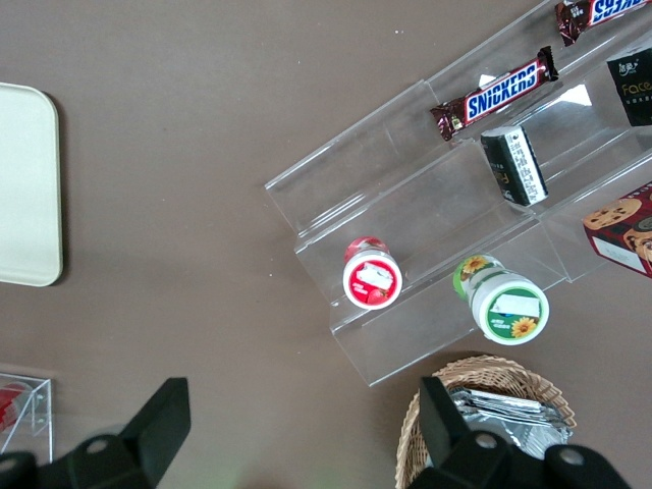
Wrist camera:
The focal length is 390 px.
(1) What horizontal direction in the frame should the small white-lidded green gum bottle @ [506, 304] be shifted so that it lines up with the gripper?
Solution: left
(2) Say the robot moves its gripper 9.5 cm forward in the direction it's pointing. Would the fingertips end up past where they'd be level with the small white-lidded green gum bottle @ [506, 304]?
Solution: no
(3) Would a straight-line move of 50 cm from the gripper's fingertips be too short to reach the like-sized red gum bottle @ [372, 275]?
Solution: no
